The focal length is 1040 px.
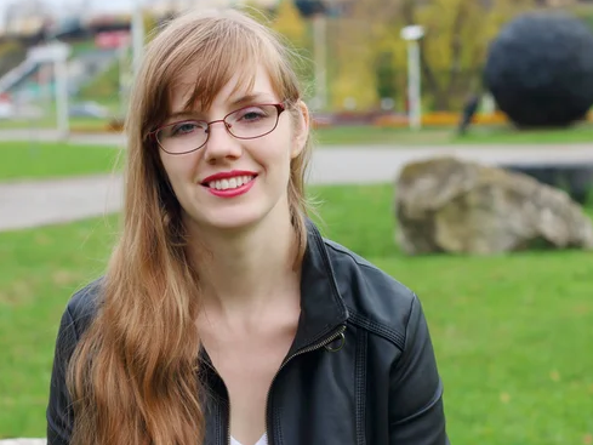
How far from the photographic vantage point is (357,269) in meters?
2.10

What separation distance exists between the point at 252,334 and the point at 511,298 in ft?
13.8

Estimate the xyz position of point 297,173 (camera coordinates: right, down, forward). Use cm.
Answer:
(0, -10, 226)

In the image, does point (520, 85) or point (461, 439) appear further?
point (520, 85)

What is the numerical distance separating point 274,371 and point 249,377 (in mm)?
53

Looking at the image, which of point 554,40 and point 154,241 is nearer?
point 154,241

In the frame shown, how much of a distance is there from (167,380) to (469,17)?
31.1 meters

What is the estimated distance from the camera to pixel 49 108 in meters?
55.5

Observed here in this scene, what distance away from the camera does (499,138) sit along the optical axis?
807 inches

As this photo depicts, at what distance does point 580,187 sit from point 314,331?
8601mm

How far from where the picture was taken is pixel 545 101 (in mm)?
21638

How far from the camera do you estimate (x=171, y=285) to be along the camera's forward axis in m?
2.08

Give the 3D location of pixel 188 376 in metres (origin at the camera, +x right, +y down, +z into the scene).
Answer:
(-0.21, 0.30, 2.02)

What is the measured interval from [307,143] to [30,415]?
263 centimetres

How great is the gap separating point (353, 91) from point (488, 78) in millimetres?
15811

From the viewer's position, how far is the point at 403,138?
23.7 m

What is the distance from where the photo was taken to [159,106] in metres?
1.99

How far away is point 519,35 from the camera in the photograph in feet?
70.7

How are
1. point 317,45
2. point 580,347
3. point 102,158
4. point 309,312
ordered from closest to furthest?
1. point 309,312
2. point 580,347
3. point 102,158
4. point 317,45

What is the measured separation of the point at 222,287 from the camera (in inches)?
85.3

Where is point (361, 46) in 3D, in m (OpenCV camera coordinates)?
(2.28, -6.12, 36.29)

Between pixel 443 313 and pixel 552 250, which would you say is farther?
pixel 552 250

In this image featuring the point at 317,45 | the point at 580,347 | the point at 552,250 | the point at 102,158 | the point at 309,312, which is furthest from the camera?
the point at 317,45
